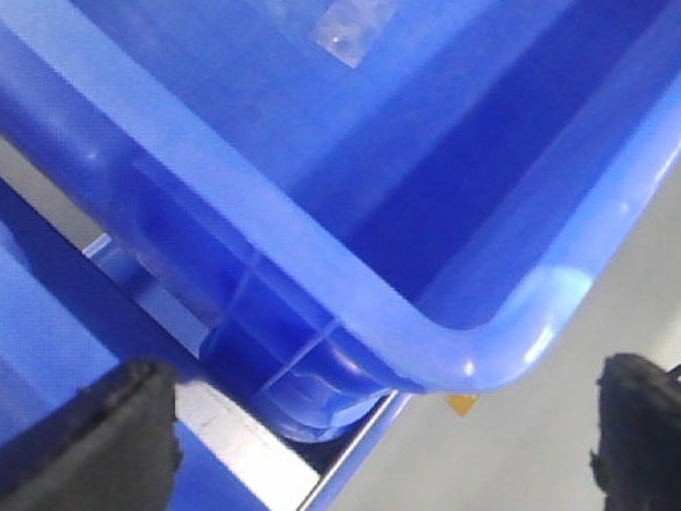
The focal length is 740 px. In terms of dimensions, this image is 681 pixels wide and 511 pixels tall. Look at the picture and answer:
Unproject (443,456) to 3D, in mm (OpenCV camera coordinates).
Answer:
(147, 284, 1049)

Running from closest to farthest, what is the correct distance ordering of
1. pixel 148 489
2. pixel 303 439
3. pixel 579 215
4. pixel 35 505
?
pixel 35 505 → pixel 148 489 → pixel 579 215 → pixel 303 439

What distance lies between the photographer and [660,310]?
1207mm

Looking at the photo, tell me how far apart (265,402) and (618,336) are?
101.0 centimetres

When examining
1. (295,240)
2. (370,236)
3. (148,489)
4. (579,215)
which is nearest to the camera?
(148,489)

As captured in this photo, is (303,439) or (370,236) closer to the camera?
(303,439)

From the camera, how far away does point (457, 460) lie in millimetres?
1053

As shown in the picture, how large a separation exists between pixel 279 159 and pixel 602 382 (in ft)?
0.855

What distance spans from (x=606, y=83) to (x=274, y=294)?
0.288 metres

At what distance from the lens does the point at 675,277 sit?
4.058 ft

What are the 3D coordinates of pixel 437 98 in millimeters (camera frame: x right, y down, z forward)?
(52, -83, 387)

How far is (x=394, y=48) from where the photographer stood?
394 mm

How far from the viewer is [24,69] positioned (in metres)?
0.184

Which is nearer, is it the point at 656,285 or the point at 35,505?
the point at 35,505

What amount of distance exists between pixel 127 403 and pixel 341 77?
303mm

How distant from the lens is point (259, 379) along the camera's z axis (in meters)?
0.270

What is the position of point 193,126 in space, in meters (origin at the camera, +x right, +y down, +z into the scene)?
(-0.032, -0.028, 0.162)

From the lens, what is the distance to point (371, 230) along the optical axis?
35.0 centimetres

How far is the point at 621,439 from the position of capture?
105 millimetres

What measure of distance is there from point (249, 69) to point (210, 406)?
170mm

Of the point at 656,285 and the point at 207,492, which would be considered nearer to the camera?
the point at 207,492

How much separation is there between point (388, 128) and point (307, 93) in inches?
1.74

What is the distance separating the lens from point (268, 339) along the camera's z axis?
0.235m
